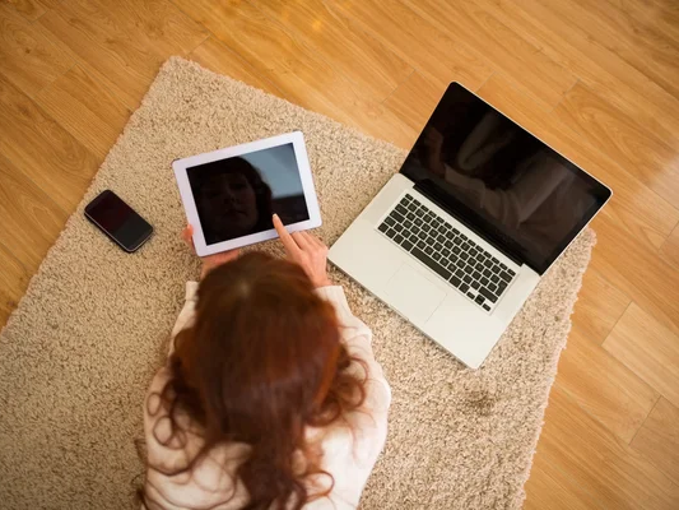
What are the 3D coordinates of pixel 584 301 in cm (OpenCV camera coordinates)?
(57, 11, 126)

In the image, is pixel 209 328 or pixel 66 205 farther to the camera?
pixel 66 205

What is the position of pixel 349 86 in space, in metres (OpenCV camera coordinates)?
(0.03, -0.42, 1.35)

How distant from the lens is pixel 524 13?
1433 mm

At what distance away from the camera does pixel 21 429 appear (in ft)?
3.65

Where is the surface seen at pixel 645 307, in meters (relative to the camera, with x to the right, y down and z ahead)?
(0.71, 0.12, 1.27)

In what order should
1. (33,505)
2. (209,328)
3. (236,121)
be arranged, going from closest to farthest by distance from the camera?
1. (209,328)
2. (33,505)
3. (236,121)

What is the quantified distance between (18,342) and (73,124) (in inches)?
20.5

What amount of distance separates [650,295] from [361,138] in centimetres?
77

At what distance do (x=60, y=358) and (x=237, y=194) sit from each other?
1.74 feet

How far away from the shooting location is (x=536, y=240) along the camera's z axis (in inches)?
41.4

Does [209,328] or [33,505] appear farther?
[33,505]

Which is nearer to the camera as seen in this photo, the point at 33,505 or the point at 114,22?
the point at 33,505

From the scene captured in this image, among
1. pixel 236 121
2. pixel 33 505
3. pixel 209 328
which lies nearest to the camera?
pixel 209 328

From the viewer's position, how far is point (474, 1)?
1430 millimetres

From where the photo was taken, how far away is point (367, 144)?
1.30 metres

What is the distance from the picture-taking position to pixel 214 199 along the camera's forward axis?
1.07 m

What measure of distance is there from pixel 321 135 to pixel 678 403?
1.01 m

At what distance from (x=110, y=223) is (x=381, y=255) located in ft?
2.00

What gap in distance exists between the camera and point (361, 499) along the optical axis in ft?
3.71

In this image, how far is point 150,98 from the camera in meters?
1.30

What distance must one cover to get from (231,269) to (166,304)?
53cm

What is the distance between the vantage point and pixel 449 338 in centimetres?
113
